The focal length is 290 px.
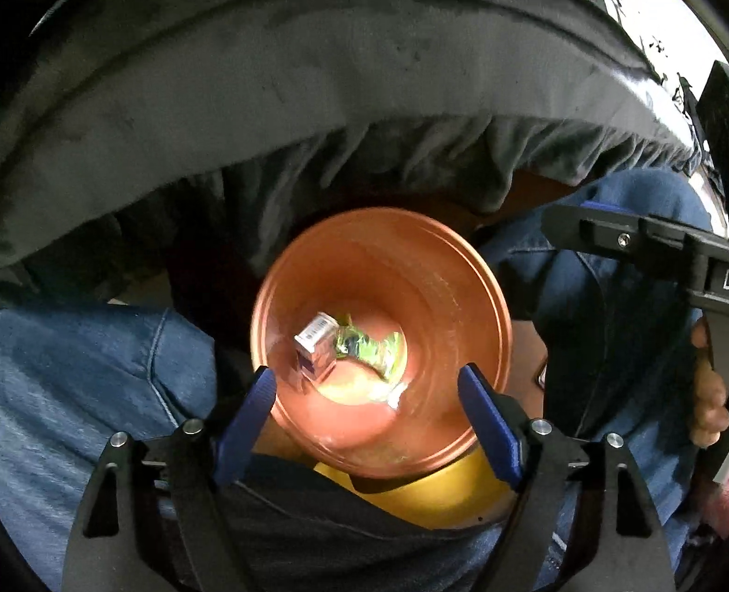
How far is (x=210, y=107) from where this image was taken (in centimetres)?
10.7

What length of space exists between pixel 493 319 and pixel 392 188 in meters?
0.170

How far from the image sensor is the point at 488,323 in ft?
0.912

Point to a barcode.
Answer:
(315, 344)

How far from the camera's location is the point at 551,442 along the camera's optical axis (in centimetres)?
6.2

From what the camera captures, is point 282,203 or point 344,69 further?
point 282,203

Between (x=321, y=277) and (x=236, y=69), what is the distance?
221 millimetres

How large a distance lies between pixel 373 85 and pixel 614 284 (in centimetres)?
24.5

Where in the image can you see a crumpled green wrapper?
(371, 349)

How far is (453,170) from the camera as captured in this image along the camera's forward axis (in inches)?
10.55

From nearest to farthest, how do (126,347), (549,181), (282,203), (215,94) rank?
(215,94)
(126,347)
(282,203)
(549,181)

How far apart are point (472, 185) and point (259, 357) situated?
0.898 feet

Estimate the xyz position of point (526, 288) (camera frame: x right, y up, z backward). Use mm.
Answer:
(191, 9, -301)

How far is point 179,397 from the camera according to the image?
0.506ft

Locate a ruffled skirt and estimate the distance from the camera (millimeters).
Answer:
(320, 111), 143 millimeters

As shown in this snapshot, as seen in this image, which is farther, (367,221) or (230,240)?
(367,221)

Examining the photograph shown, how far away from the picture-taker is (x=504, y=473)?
0.065m

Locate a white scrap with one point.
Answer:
[390, 395]

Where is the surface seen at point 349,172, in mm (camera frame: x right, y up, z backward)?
(-13, 110, -237)

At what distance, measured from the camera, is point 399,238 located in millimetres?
285

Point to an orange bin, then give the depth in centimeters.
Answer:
(460, 274), 29.0 centimeters

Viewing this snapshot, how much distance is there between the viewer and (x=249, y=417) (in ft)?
0.287
